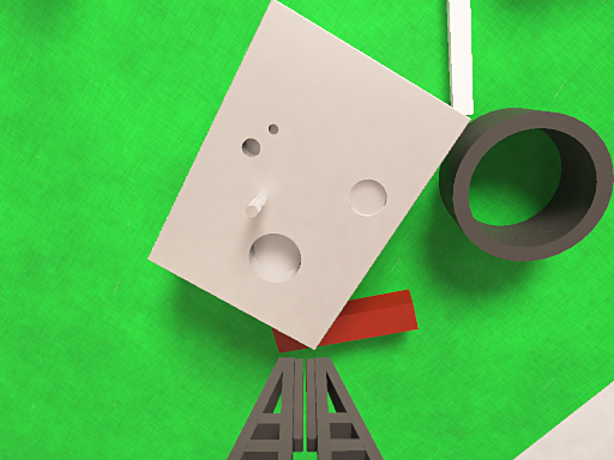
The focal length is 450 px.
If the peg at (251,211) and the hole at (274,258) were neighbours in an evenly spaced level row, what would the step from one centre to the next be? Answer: approximately 0.039 meters
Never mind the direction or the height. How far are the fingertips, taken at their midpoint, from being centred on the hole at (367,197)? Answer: approximately 0.025 meters
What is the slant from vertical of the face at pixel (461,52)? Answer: approximately 90°
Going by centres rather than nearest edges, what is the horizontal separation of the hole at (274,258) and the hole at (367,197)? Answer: approximately 0.069 meters
